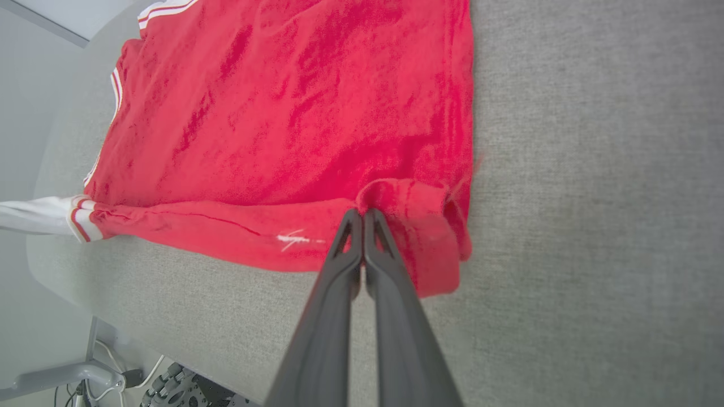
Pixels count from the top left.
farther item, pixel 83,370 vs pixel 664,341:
pixel 83,370
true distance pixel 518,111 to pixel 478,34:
55mm
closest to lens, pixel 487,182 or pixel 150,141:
pixel 487,182
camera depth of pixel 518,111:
145mm
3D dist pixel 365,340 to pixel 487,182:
115mm
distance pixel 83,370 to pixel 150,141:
934mm
